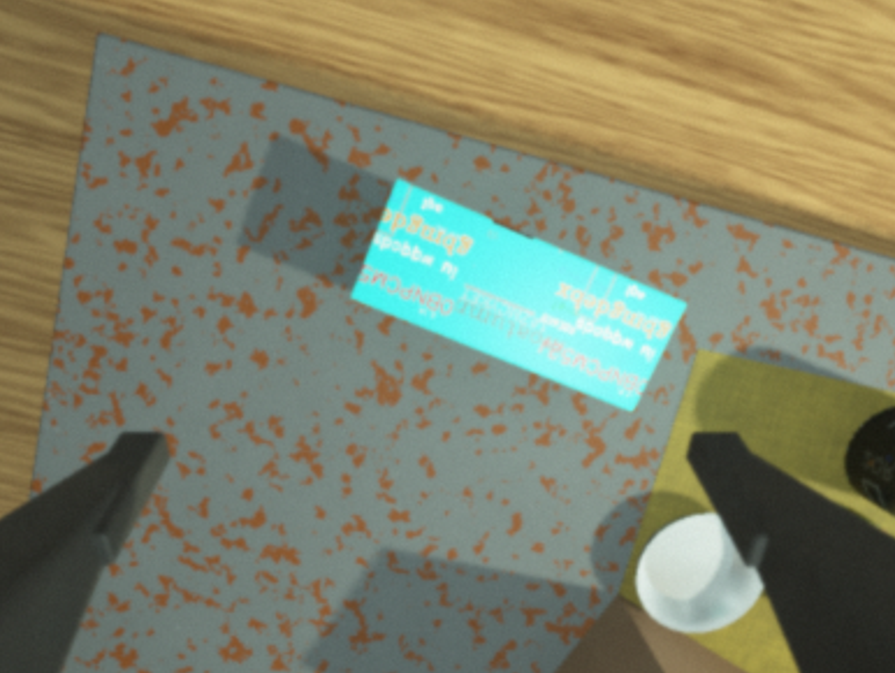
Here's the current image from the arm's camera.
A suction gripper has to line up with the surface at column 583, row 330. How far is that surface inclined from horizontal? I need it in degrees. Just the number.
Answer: 0
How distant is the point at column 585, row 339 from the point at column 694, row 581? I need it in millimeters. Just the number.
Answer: 228
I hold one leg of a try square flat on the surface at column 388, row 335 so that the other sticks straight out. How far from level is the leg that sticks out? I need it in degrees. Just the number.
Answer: 90
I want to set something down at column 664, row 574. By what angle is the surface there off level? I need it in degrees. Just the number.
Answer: 1
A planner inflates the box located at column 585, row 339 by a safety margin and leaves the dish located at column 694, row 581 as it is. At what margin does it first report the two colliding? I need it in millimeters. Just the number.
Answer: 104
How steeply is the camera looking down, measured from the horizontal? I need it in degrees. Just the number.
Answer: 78
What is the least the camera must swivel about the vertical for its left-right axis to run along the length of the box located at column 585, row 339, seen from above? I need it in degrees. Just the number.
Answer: 23
